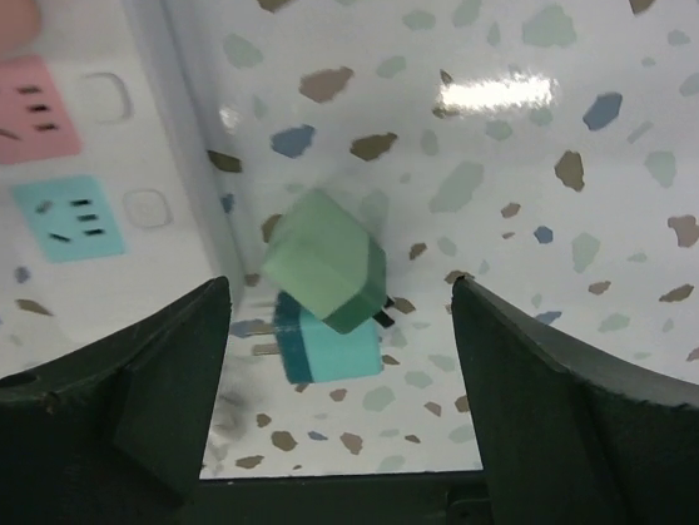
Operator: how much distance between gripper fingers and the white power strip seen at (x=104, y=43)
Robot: 10.6cm
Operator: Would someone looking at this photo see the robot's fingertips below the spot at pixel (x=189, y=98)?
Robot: yes
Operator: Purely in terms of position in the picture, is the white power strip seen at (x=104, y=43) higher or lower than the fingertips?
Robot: higher
